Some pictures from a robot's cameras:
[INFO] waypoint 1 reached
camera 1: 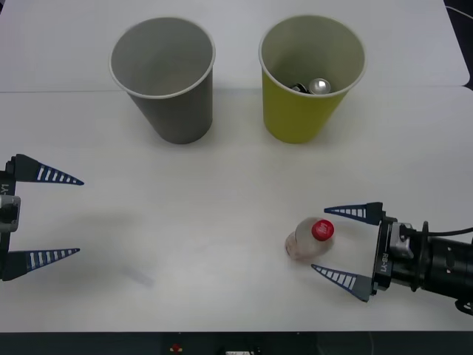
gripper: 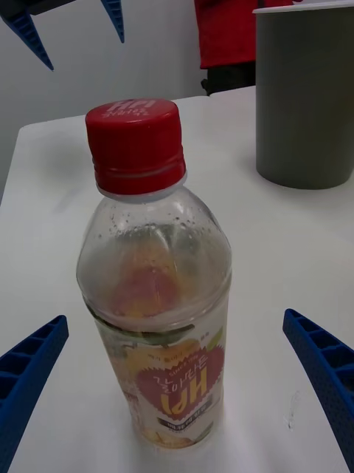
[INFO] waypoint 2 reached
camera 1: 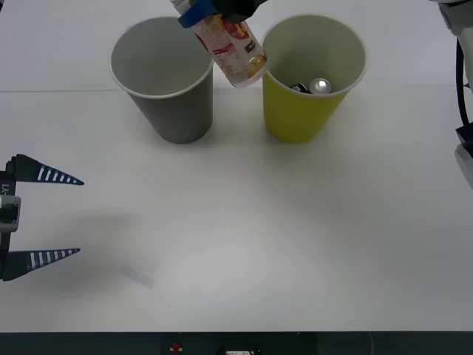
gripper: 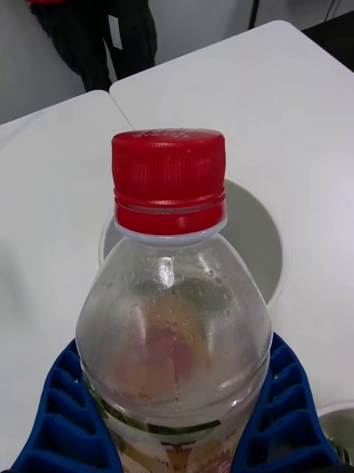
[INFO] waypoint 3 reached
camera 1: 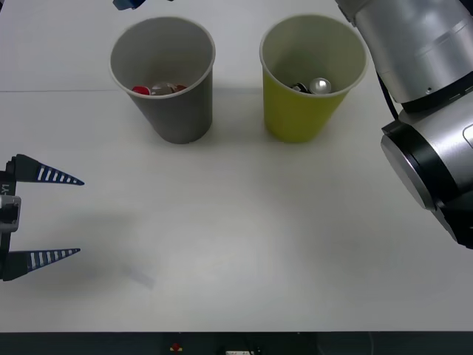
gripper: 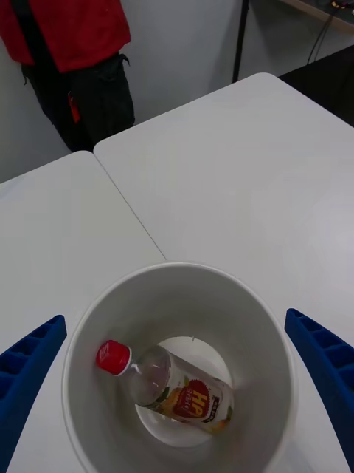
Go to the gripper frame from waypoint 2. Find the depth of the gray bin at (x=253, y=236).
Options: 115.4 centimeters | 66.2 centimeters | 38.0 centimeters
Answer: 38.0 centimeters
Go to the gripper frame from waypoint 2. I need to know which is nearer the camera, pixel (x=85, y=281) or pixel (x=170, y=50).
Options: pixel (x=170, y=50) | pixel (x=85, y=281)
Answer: pixel (x=85, y=281)
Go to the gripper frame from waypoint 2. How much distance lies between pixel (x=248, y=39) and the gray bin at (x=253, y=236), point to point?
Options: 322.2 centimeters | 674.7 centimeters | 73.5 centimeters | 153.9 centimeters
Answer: 73.5 centimeters
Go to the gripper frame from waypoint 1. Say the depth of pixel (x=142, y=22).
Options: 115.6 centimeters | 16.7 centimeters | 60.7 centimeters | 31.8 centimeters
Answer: 115.6 centimeters
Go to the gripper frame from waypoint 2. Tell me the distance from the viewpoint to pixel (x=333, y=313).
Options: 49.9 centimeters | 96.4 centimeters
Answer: 49.9 centimeters
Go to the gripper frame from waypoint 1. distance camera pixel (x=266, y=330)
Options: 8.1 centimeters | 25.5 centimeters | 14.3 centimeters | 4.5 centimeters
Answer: 25.5 centimeters
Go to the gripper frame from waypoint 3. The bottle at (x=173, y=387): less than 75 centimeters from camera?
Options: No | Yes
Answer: Yes
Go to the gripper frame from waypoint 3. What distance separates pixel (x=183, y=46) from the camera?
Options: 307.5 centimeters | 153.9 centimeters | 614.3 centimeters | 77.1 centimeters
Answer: 153.9 centimeters
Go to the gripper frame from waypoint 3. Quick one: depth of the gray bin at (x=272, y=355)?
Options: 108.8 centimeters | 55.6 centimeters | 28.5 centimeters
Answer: 28.5 centimeters
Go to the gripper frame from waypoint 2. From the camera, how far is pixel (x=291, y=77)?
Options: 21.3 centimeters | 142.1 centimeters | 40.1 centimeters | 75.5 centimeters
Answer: 75.5 centimeters
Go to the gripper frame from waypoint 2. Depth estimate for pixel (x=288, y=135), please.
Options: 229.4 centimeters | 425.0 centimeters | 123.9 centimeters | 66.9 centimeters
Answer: 66.9 centimeters
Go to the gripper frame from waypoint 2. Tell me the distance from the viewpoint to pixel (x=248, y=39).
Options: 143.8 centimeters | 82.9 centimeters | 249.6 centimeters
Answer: 82.9 centimeters
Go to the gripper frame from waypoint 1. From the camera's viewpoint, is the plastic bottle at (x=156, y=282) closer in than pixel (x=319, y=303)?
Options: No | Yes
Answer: Yes
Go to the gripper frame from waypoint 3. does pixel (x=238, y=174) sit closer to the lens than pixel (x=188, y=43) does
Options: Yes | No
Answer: Yes
